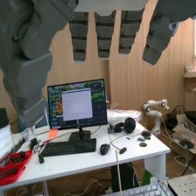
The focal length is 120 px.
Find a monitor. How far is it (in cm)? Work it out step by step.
Position in the image: (78, 105)
Endpoints: (49, 109), (105, 104)
Size in pixels = √((105 − 49)² + (109 − 104)²) = 56 px
Real size ≈ 53.3 cm
Depth = focal length × real size ÷ size in pixels = 120 × 53.3 ÷ 56 = 114.2 cm
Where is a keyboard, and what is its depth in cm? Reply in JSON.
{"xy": [69, 147], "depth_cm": 97.4}
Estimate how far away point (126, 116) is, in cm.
121.4
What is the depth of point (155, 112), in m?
2.606
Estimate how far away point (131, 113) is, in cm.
125.4
